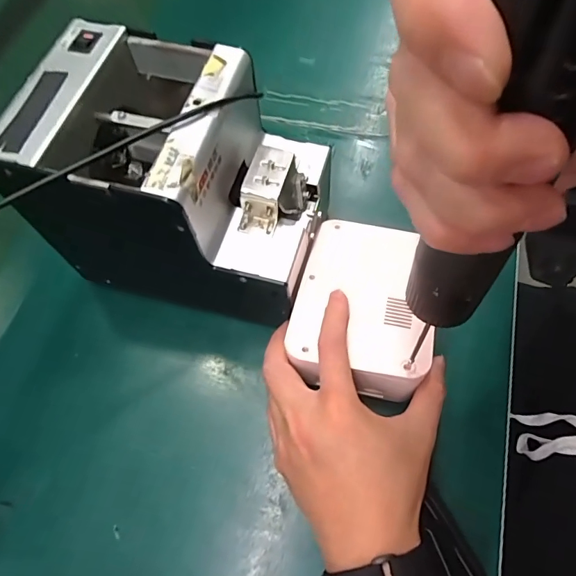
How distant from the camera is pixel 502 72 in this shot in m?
0.090

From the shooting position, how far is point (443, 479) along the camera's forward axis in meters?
0.293

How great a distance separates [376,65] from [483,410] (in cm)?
38.8

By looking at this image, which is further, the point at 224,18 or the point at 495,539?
the point at 224,18

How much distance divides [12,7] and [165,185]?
22.17 inches

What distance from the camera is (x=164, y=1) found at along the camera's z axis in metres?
0.652

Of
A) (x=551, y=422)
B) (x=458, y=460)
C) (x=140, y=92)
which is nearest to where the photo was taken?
(x=458, y=460)

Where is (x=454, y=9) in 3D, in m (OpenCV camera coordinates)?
(0.034, -0.056, 0.090)

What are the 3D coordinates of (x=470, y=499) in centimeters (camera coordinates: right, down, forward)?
(12.5, 14.6, 27.9)

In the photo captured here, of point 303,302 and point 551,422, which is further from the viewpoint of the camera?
point 551,422

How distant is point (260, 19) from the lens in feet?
2.169

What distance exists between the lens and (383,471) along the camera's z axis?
23.6cm

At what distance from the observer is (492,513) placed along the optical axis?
0.884 ft

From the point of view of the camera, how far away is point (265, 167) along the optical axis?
30.3 centimetres

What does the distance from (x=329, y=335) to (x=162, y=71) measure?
21.7 centimetres

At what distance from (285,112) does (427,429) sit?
1.176 feet

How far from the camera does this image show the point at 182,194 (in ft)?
0.801

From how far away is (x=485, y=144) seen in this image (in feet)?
0.342

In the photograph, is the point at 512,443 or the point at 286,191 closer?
the point at 286,191

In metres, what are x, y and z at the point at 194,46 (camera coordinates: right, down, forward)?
(-0.059, -0.154, 0.298)

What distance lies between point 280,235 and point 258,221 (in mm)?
18

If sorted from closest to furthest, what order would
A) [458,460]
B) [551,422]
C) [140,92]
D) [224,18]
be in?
[458,460] < [140,92] < [551,422] < [224,18]

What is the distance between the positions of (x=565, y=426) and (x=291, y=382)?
27.3 centimetres
